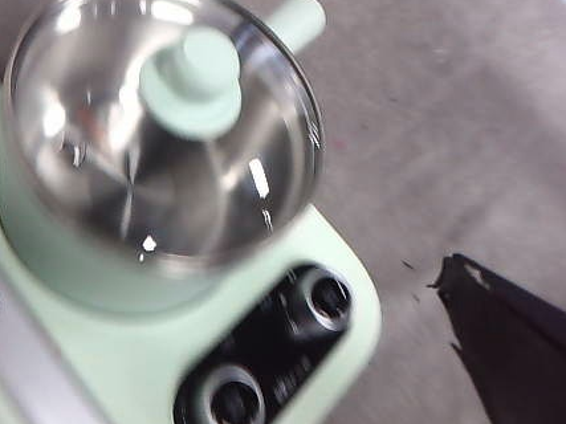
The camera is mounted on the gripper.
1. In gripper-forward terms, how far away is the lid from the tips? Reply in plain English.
About 14.7 cm along the axis.
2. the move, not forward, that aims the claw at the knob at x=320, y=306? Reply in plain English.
Shift 5.7 cm to the right and 14.6 cm down.
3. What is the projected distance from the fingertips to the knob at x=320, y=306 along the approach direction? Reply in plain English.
Looks like 18.6 cm.
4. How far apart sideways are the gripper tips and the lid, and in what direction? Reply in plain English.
From here, 2.7 cm to the left.
